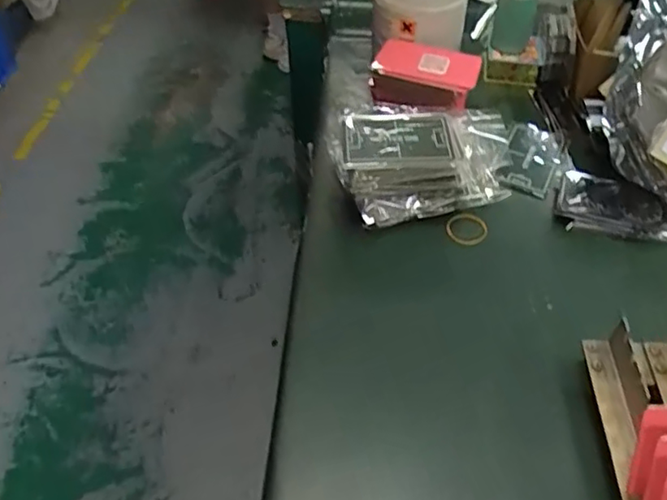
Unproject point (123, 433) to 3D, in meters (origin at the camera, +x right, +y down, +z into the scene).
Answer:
(-0.384, 0.337, 1.212)

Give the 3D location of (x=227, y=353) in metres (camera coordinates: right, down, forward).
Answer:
(-0.208, 0.206, 1.283)

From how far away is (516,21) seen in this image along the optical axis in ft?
1.931

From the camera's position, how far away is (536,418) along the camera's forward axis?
15.76 inches

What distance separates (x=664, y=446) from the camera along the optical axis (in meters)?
0.289

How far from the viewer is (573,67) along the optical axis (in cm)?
57.3

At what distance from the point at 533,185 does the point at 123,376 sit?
0.988 m

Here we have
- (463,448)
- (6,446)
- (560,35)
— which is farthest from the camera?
(6,446)

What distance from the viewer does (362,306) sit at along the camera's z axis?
45.4 centimetres

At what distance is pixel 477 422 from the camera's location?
401 mm

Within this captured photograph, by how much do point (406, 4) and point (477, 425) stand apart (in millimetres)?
389

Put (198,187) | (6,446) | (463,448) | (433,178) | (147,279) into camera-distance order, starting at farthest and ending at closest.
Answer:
(198,187), (147,279), (6,446), (433,178), (463,448)

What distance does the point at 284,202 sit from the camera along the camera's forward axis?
1709 millimetres

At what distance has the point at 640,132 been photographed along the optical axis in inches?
19.13

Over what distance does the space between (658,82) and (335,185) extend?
288 millimetres

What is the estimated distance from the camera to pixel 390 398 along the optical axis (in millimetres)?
409

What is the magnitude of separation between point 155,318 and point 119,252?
0.195 metres

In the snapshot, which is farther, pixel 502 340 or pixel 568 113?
pixel 568 113

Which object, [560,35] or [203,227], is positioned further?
[203,227]

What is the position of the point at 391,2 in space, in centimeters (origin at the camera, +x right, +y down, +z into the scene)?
(5.7, -24.2, 57.7)

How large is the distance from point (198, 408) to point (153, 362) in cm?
14.8

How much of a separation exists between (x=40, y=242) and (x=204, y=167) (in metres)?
0.421

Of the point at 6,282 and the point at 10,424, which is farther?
the point at 6,282
